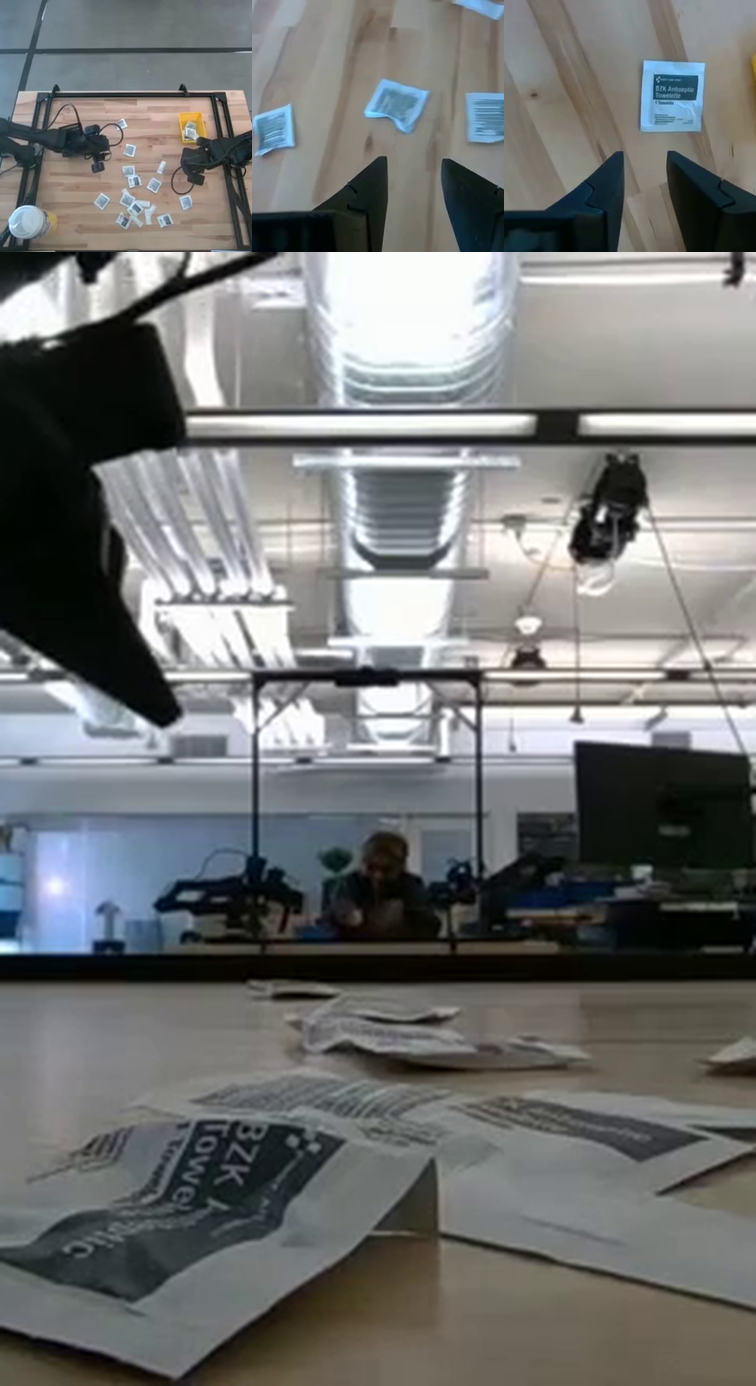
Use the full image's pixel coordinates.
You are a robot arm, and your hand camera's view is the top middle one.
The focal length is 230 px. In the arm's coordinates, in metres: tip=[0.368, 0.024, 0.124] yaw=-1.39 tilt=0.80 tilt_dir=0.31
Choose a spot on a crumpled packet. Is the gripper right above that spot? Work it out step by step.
Crumpled packet: at (397, 103)
Going straight down, the gripper lands at: (423, 200)
Error right in the image ≈ -0.022 m
Error up in the image ≈ 0.101 m
Image right, in the arm's axes = (cos(yaw), sin(yaw)) = (cos(-1.39), sin(-1.39)) = (0.180, -0.984)
Image up, in the arm's axes = (-sin(yaw), cos(yaw)) = (0.984, 0.180)
Move = error right × image right + error up × image up = -0.022 × (0.180, -0.984) + 0.101 × (0.984, 0.180) = (0.095, 0.040) m
Target = tip + move = (0.368, 0.024) + (0.095, 0.040) = (0.463, 0.064) m
Distance to move = √(0.095² + 0.040²) = 0.103 m
Lined up (within 0.02 m)? 0.103 ≥ 0.02, so no
